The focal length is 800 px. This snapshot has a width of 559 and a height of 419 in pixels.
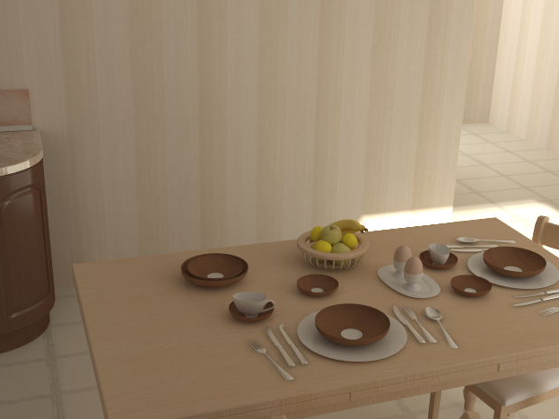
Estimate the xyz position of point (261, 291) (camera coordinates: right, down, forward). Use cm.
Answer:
(-5, 24, 239)

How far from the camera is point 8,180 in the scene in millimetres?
3282

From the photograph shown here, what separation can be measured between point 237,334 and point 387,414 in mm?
1207

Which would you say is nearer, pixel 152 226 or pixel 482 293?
pixel 482 293

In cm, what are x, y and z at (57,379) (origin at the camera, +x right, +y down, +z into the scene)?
(-90, 70, 333)

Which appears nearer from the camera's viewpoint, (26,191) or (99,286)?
(99,286)

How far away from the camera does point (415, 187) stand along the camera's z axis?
458cm

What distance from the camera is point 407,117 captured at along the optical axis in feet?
14.4

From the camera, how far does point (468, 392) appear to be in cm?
310

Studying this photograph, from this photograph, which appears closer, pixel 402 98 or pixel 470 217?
pixel 402 98

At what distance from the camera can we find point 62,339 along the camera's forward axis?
3.63 meters

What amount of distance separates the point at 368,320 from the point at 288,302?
26 centimetres

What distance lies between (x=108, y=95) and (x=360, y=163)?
1.40 meters

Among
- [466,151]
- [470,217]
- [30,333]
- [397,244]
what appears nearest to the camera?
[397,244]

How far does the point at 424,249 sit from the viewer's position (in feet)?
8.89

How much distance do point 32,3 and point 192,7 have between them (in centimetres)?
71

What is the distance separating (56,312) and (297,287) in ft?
6.04

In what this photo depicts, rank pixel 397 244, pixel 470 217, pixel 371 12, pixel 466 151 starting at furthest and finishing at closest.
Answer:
1. pixel 466 151
2. pixel 470 217
3. pixel 371 12
4. pixel 397 244

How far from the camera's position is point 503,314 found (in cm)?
228

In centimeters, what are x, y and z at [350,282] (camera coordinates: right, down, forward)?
(22, 23, 246)

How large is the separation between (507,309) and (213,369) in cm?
90

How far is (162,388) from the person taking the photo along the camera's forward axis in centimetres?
190

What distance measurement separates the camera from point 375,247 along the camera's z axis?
2.72 metres
